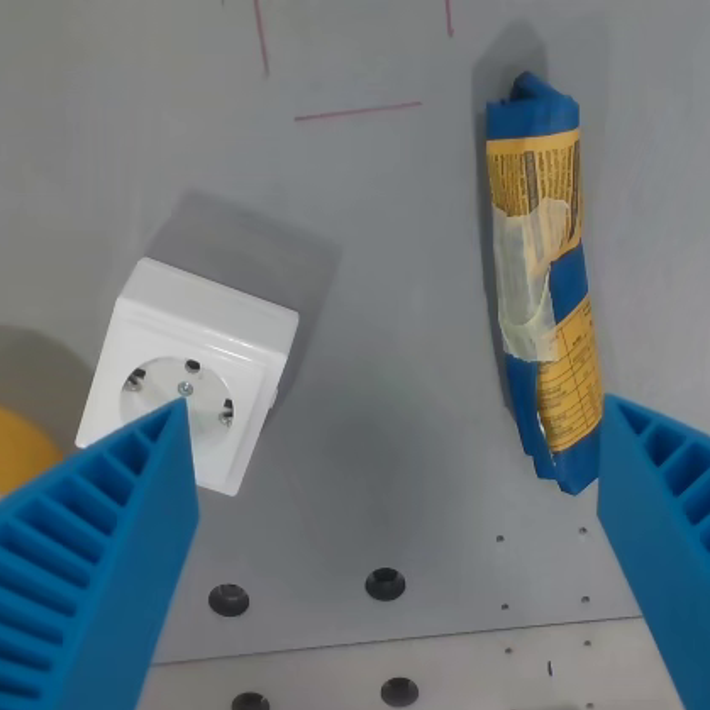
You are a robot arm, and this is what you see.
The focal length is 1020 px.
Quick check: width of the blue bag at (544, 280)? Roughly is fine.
3 cm.
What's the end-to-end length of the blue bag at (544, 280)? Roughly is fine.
15 cm.
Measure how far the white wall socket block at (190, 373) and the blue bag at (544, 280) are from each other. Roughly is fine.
13 cm.
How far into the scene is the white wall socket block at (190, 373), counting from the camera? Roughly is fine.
37 cm.
